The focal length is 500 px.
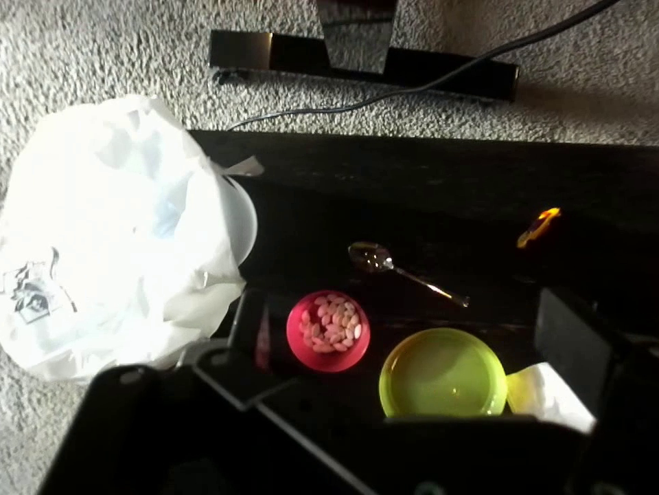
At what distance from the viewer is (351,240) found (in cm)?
75.9

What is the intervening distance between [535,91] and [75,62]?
3.520ft

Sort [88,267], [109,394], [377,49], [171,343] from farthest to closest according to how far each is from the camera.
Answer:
[377,49] > [88,267] > [171,343] > [109,394]

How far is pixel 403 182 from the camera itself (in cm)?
74.4

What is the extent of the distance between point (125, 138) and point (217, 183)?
0.09 meters

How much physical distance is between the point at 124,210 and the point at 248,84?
77.7cm

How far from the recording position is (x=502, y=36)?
1093 mm

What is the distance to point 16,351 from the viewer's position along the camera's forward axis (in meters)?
0.44

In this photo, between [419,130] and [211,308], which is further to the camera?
[419,130]

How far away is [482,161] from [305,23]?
2.067 feet

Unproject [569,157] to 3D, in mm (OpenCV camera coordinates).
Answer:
(336, -127, 722)

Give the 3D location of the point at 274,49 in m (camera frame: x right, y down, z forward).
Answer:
(-0.114, -0.407, 1.033)

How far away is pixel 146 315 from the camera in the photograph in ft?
1.52

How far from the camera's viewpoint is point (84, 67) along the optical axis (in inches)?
47.28

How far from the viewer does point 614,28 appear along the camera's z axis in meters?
1.10

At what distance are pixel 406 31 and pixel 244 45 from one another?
1.160ft

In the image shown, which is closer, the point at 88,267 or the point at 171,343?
the point at 171,343

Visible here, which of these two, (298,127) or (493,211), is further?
(298,127)

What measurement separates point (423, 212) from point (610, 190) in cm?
25.8

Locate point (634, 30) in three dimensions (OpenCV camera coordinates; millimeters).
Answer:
(648, -462, 1104)

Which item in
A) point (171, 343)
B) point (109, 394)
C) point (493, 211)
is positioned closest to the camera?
point (109, 394)

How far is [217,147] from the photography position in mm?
760

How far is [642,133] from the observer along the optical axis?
1.13 meters
